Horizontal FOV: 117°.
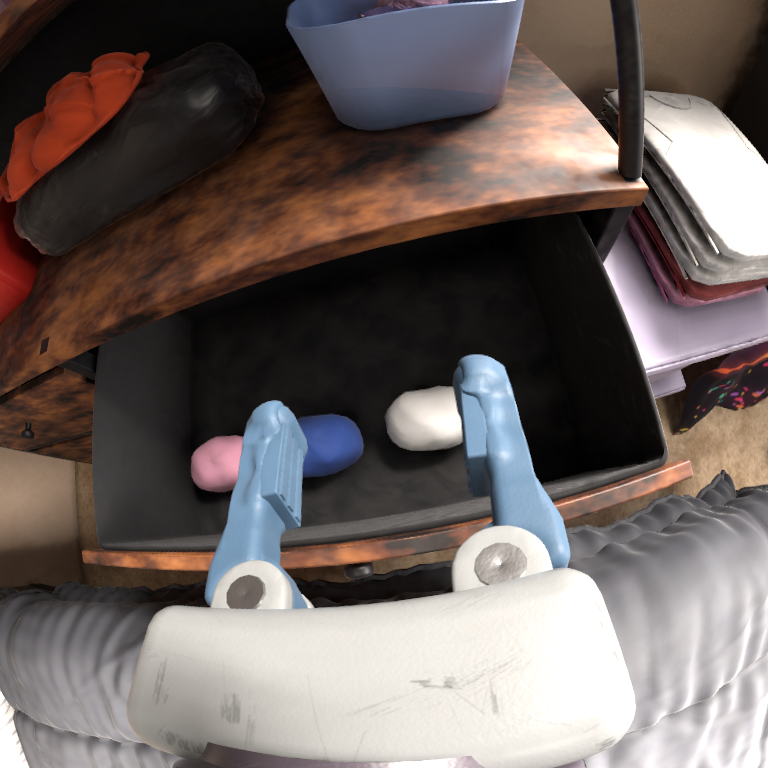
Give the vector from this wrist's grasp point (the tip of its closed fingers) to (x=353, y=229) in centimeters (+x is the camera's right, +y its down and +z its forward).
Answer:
(-1.6, -10.2, 9.4)

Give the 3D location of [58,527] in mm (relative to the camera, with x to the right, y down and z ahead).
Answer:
(-1418, 625, 1128)

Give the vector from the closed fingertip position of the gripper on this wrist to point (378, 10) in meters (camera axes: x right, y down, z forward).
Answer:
(-0.001, -0.263, 0.045)

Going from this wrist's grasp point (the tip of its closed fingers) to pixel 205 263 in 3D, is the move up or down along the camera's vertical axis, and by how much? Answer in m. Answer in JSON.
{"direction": "up", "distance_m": 0.092}

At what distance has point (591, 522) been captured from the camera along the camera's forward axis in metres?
0.932

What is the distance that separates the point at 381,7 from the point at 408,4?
1.9 centimetres

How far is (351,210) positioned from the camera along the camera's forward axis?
22.2cm

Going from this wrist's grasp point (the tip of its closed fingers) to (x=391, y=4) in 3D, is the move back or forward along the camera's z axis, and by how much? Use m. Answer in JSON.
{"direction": "forward", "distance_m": 0.040}

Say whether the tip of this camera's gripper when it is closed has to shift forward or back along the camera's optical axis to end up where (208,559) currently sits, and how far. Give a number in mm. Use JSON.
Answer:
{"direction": "forward", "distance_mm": 95}

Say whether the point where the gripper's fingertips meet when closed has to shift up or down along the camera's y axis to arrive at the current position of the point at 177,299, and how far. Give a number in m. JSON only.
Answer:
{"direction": "up", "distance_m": 0.068}

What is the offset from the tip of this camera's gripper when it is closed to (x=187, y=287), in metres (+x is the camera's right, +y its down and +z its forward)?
(-0.133, -0.075, 0.109)

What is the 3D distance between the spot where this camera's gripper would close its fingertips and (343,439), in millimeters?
249

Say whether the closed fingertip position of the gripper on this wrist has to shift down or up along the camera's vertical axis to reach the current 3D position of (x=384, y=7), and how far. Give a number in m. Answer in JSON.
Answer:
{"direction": "up", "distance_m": 0.261}

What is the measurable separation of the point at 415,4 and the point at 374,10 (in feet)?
0.096

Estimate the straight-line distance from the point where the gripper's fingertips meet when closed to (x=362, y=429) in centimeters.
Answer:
29.3

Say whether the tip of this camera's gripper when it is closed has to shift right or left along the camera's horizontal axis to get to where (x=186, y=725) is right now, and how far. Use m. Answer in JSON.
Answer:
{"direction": "left", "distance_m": 0.024}

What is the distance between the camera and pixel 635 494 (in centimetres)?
18.3

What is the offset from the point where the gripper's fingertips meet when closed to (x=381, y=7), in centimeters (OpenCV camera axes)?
(0.1, -26.2, 4.1)

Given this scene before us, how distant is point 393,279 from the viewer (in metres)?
0.456
